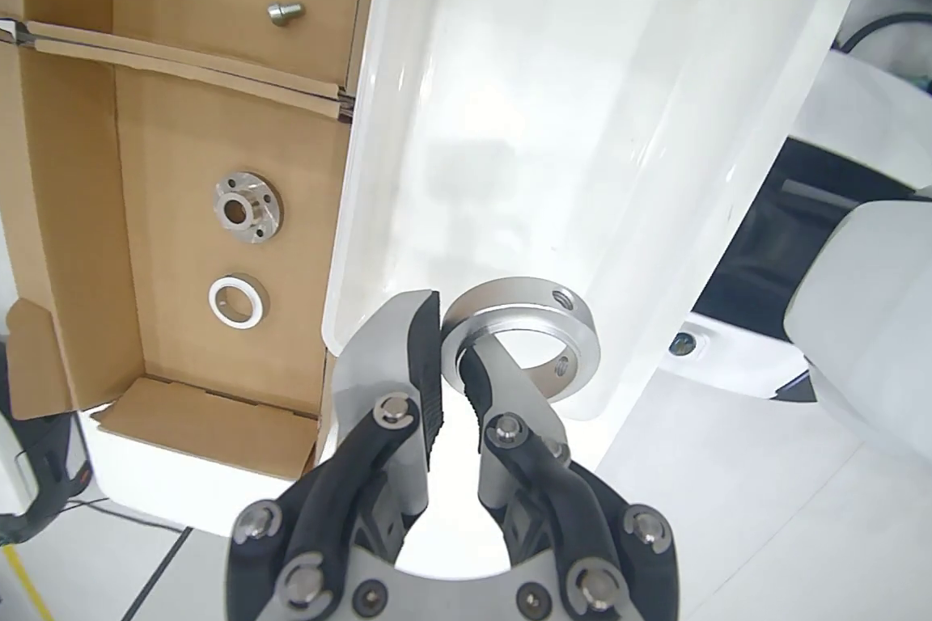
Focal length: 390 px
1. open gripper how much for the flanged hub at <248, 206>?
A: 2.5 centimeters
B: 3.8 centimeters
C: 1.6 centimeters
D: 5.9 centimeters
D
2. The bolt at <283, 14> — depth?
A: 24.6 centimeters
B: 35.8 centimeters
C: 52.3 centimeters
A
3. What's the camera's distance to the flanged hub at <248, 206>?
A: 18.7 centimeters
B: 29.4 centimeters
B
